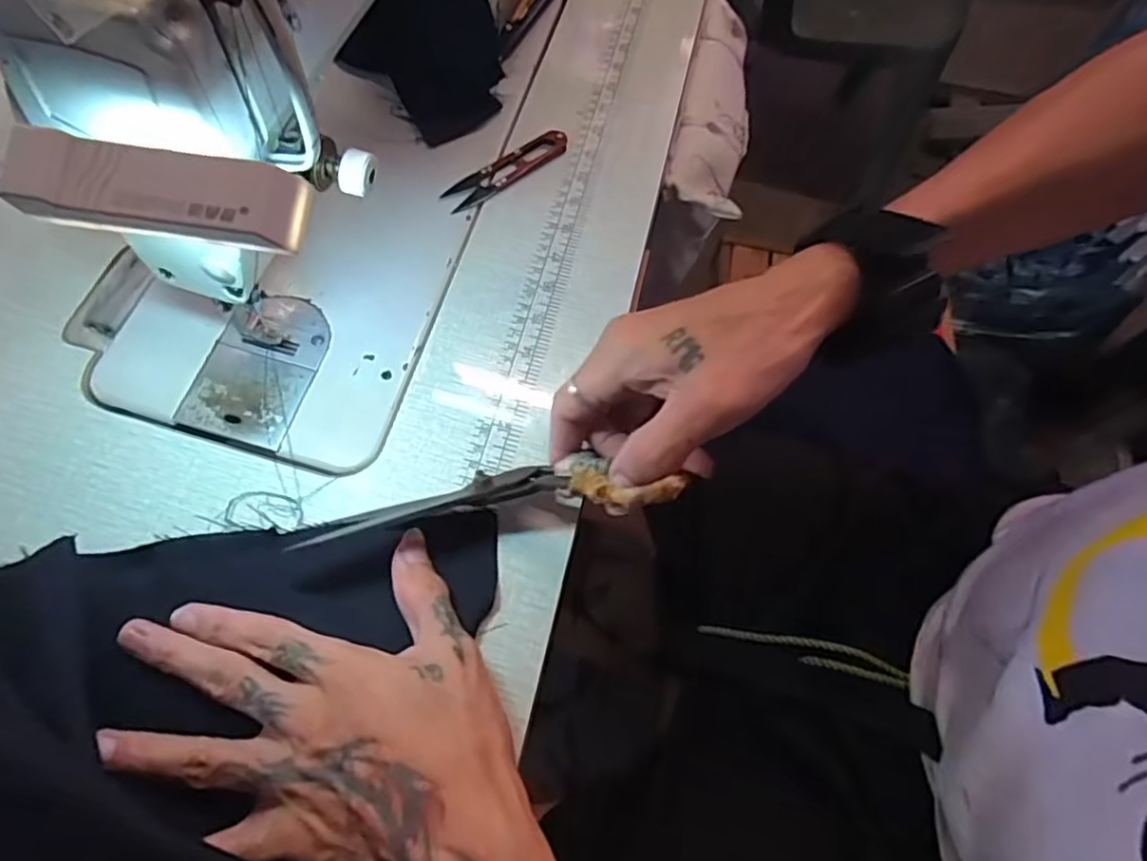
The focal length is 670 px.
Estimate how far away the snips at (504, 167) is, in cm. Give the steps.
Opposite edges: (453, 209), (568, 137)
Physical span ≈ 9.5 cm
Span in pixels = sqrt((568 - 453)^2 + (209 - 137)^2) = 136 px
Distance from the camera = focal length * physical span / span in pixels = 670 * 9.5 / 136 = 46.8 cm
